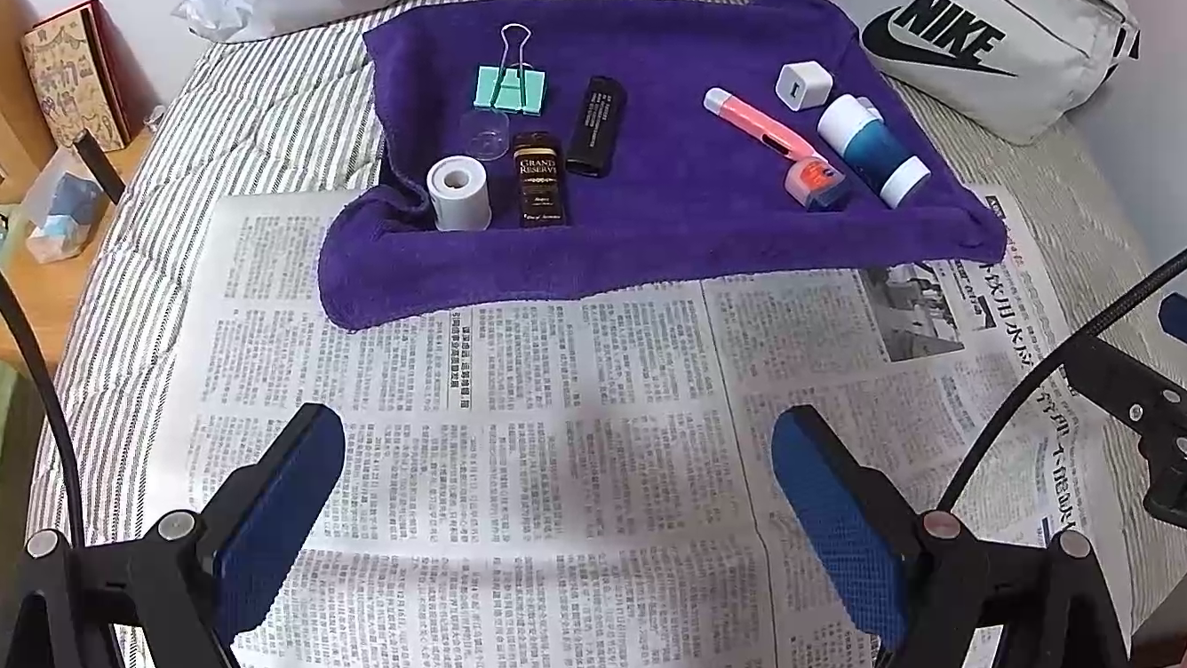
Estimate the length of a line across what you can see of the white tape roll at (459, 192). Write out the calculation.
Real size ~ 2.7 cm
Edges: (430, 197), (488, 190)
Size in the image = sqrt((488 - 430)**2 + (197 - 190)**2) = 58 px
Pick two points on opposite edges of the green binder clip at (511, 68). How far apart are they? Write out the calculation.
Real size ~ 4.1 cm
Edges: (479, 65), (545, 73)
Size in the image = sqrt((545 - 479)**2 + (73 - 65)**2) = 66 px
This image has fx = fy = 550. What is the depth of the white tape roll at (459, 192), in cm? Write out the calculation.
Distance from the camera = focal length * real size / size in the image = 550 * 2.7 / 58 = 25.6 cm
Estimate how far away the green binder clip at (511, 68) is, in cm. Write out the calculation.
Distance from the camera = focal length * real size / size in the image = 550 * 4.1 / 66 = 34.2 cm
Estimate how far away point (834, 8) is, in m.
0.360
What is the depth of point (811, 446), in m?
0.091
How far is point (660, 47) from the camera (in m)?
0.371
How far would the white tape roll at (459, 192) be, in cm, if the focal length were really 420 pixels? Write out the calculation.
Distance from the camera = focal length * real size / size in the image = 420 * 2.7 / 58 = 19.6 cm
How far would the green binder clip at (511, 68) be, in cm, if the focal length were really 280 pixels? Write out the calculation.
Distance from the camera = focal length * real size / size in the image = 280 * 4.1 / 66 = 17.4 cm
